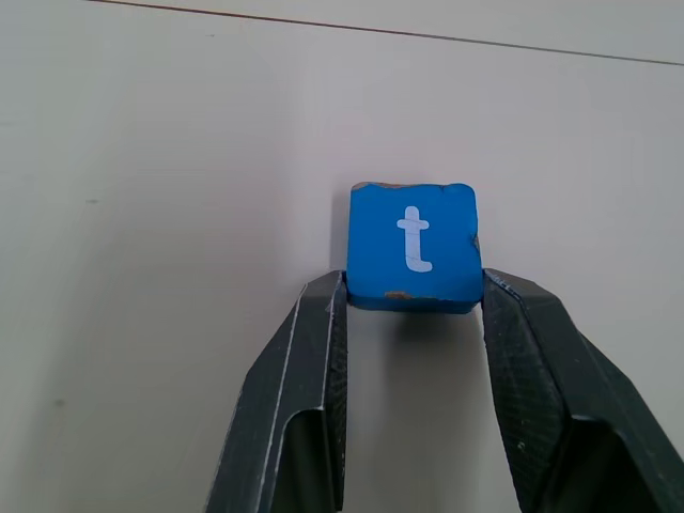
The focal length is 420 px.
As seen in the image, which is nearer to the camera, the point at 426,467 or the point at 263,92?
the point at 426,467

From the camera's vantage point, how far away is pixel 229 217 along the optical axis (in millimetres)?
115

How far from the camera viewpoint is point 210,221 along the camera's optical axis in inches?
4.48

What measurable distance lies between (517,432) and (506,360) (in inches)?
0.50

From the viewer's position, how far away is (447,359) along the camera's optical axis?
0.103 meters

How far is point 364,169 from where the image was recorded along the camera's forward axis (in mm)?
125

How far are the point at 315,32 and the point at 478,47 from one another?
0.199ft

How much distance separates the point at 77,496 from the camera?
86 millimetres

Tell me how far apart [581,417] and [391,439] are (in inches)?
1.76

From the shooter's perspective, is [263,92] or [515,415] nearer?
[515,415]

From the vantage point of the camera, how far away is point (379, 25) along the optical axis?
0.153 m

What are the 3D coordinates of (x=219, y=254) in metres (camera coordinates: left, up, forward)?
(0.031, 0.000, 0.110)

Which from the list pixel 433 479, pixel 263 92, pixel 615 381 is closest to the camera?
pixel 615 381

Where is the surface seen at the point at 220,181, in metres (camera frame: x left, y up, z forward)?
(0.033, 0.021, 0.119)

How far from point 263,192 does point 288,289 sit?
0.030 meters

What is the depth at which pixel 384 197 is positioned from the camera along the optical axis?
106mm

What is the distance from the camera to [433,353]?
104 millimetres

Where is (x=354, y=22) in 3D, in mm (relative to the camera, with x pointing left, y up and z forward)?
(-6, 85, 152)

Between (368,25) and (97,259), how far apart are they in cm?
12.1

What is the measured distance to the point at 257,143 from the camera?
0.126 m

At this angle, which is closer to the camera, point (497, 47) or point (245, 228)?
point (245, 228)

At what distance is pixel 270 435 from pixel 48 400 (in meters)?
0.067

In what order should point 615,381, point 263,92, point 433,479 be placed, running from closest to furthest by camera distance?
point 615,381 → point 433,479 → point 263,92
